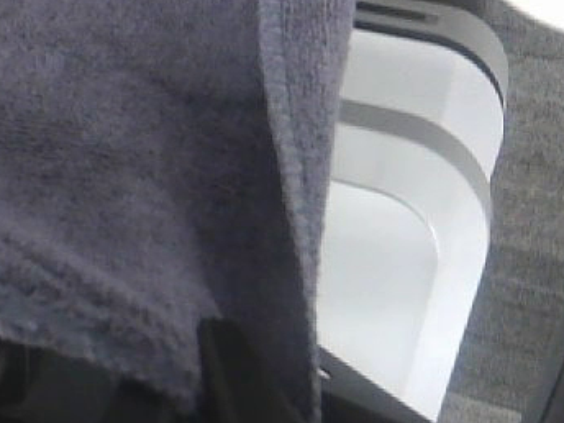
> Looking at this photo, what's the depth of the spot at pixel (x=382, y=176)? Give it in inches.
17.7 inches
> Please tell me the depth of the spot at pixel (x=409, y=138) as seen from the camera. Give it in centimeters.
46.1 centimeters
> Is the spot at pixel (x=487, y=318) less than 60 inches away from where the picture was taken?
yes
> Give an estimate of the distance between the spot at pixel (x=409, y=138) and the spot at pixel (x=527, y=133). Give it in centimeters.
63.4 centimeters
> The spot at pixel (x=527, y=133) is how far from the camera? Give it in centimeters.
105.0 centimeters
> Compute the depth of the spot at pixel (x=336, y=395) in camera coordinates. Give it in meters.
0.331 meters
